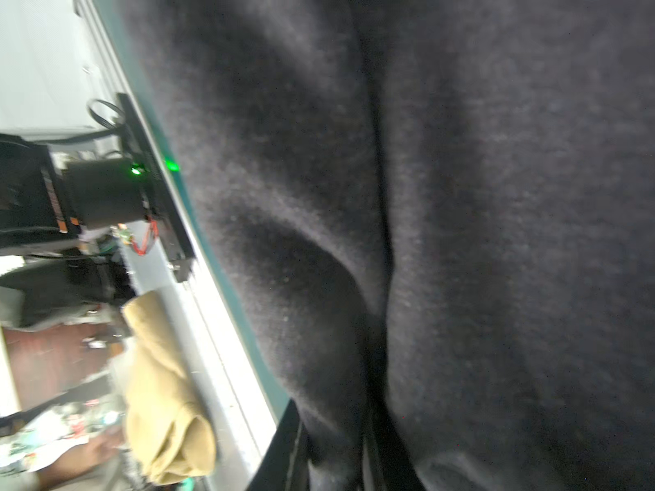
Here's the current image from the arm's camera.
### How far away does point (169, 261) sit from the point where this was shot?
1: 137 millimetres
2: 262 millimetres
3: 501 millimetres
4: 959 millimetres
2: 262 millimetres

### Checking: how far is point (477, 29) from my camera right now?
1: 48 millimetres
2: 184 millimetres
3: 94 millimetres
1: 48 millimetres

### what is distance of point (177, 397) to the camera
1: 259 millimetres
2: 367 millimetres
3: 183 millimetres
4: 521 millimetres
2: 367 millimetres

